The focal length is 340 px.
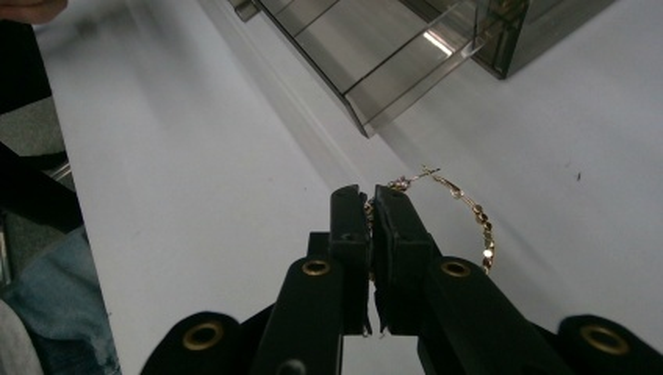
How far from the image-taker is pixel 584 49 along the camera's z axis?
0.170 metres

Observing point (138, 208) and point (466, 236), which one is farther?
point (138, 208)

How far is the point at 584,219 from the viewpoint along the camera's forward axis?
5.60 inches

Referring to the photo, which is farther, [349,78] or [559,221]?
[349,78]

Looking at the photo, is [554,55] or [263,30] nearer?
[554,55]

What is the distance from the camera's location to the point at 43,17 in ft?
0.820

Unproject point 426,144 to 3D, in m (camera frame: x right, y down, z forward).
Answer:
(0.049, -0.022, 0.174)

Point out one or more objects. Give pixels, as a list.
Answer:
- gold hoop earring (476, 213)

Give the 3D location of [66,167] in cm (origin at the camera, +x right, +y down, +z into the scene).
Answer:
(-97.2, -7.2, 124.0)

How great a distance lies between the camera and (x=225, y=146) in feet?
0.689

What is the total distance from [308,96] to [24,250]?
1.455 m

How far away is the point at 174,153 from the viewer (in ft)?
0.722

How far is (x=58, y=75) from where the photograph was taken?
0.951ft

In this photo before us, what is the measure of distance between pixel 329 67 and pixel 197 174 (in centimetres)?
10.4

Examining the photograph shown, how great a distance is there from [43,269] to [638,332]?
449mm

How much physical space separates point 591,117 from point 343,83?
126mm

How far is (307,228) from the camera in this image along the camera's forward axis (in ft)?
0.574

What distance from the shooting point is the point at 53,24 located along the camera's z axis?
0.324 m
